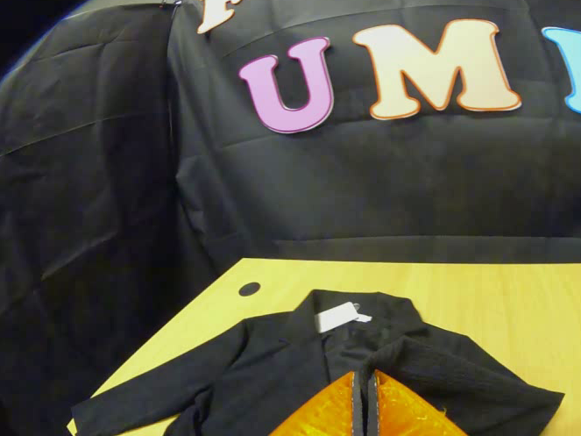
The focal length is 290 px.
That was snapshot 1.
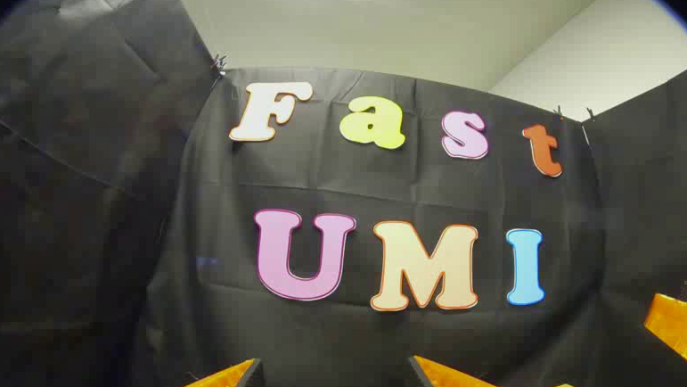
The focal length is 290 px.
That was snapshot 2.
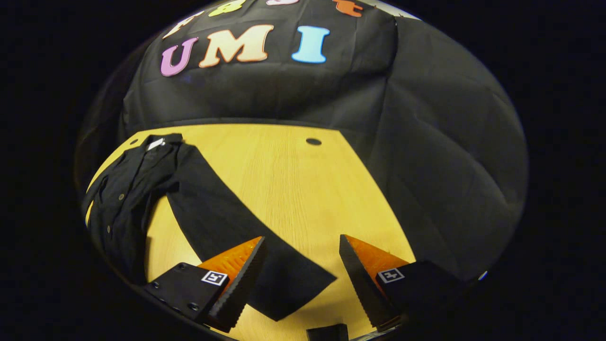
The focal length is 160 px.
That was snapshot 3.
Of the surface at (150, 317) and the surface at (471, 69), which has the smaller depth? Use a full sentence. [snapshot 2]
When the surface at (150, 317) and the surface at (471, 69) are compared by distance to the camera, the closer is the surface at (150, 317).
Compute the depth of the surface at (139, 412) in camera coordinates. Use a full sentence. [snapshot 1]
Measured from the camera, the surface at (139, 412) is 31.2 cm away.
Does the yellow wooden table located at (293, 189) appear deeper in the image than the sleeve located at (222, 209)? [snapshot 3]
yep
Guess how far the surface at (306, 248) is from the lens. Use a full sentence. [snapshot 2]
The depth at the surface at (306, 248) is 80.5 cm.
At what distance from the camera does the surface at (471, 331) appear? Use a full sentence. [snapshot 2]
The surface at (471, 331) sits 67.6 cm from the camera.
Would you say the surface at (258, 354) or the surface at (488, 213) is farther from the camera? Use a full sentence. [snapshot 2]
Looking at the surface at (258, 354) and the surface at (488, 213), the one further back is the surface at (488, 213).
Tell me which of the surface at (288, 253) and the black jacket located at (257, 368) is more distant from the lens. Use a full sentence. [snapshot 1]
Between the surface at (288, 253) and the black jacket located at (257, 368), the greater distance from the camera belongs to the surface at (288, 253).
